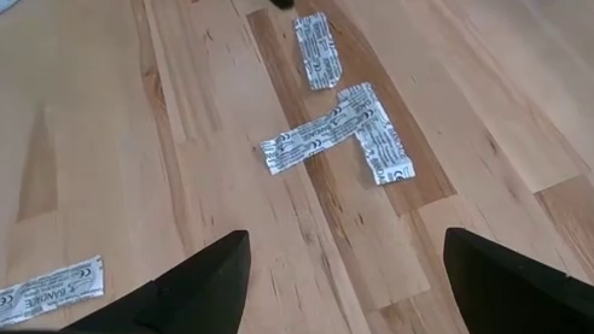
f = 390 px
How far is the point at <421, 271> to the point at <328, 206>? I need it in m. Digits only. 0.073
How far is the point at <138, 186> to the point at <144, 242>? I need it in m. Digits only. 0.046
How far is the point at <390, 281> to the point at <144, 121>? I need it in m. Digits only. 0.228
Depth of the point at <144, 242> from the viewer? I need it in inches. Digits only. 10.8
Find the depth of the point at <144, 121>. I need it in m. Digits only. 0.324
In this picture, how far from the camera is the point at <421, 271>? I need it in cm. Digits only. 23.6
